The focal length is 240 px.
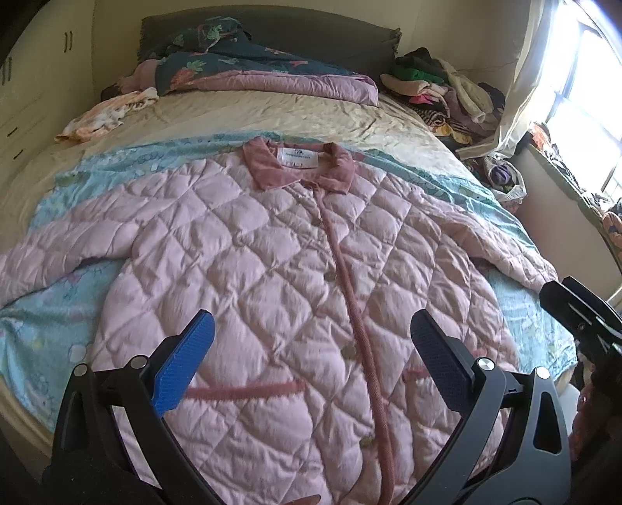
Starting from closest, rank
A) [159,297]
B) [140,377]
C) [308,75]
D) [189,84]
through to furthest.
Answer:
[140,377] → [159,297] → [189,84] → [308,75]

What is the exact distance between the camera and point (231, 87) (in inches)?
36.33

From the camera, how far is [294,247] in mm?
314

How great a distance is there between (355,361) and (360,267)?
124 millimetres

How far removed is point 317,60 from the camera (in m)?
1.410

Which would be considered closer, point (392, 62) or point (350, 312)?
point (350, 312)

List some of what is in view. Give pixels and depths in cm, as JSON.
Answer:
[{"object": "beige bedspread", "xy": [272, 117], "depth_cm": 71.4}, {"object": "folded quilt", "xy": [253, 74], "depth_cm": 91.1}, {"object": "pink quilted jacket", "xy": [280, 264], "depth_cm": 28.7}]

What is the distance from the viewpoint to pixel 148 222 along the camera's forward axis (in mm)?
282

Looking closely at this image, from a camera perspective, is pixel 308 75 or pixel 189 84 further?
pixel 308 75

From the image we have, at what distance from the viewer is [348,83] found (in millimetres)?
1031

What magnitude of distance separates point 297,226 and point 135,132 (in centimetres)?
68.8

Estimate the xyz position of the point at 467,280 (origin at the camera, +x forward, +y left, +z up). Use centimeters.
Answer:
(31.6, -24.6, -5.2)

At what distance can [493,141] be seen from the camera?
1230 millimetres

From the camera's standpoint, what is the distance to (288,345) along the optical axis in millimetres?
215

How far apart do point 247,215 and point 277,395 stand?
246 millimetres

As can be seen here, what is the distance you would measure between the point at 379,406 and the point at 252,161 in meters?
0.428

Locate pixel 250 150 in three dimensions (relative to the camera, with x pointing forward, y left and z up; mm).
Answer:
(432, 118, 189)

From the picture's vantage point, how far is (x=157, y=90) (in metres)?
0.849
